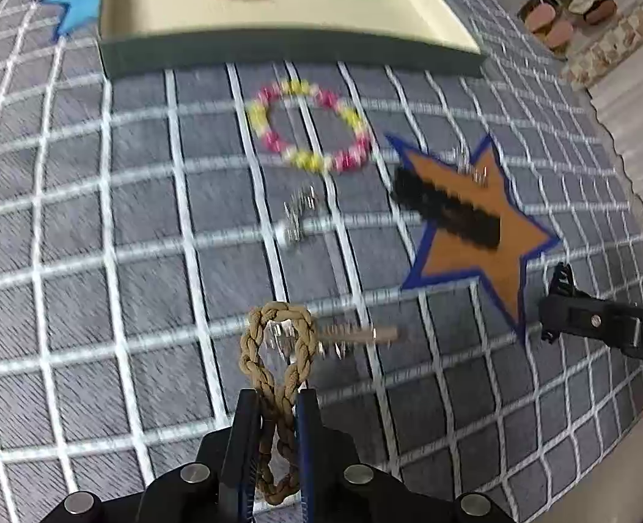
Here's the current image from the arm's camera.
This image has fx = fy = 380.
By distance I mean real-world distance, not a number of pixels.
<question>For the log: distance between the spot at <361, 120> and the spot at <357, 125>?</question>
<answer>around 0.4 inches</answer>
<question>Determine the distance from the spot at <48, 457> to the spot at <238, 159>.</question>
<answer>around 7.1 inches</answer>
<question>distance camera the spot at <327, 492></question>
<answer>around 2.6 inches</answer>
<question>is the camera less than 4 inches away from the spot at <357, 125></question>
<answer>no</answer>
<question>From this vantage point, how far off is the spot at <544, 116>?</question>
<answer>around 12.8 inches</answer>
